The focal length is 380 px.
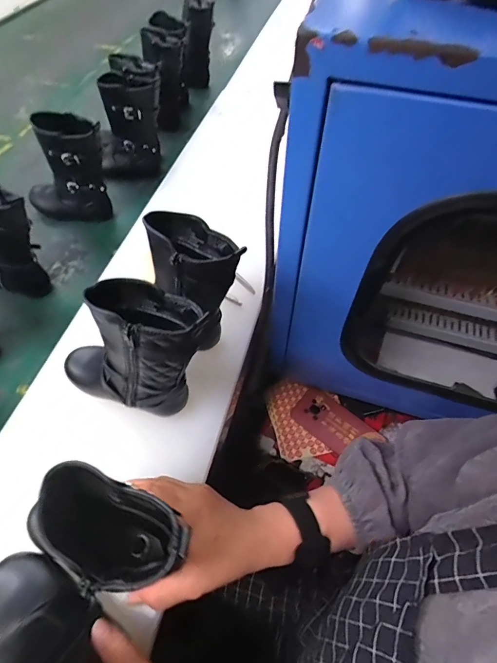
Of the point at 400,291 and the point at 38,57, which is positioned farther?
the point at 38,57

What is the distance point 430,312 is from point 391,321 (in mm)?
68

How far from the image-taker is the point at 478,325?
0.645m

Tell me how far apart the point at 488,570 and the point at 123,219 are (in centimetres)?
72.8

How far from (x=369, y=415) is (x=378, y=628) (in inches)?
19.49

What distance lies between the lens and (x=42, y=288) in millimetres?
610

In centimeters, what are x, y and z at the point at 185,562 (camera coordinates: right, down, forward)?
(-5.1, 18.8, 30.9)

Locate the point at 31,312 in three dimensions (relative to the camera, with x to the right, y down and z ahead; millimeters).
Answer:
(-342, -30, 598)

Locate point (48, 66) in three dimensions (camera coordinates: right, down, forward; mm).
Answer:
(-610, -809, 1156)

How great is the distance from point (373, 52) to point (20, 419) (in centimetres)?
49.0

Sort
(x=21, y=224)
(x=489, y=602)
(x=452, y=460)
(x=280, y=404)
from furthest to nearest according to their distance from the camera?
(x=280, y=404)
(x=21, y=224)
(x=452, y=460)
(x=489, y=602)

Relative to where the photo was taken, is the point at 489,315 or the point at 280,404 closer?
the point at 489,315

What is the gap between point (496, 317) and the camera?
575 millimetres

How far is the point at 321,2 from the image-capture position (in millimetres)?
393

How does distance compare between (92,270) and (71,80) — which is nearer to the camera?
(92,270)

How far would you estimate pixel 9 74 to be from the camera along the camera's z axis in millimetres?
1116

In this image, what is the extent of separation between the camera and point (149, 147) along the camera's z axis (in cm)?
74.7

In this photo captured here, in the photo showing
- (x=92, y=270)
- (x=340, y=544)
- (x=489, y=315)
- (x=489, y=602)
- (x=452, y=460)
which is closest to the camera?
(x=489, y=602)

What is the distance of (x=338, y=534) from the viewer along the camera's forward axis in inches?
13.96

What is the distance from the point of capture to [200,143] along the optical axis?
0.716 m

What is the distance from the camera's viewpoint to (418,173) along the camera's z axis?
0.383 metres

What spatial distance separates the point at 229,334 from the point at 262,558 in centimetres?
27.7

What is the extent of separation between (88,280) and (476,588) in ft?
2.016
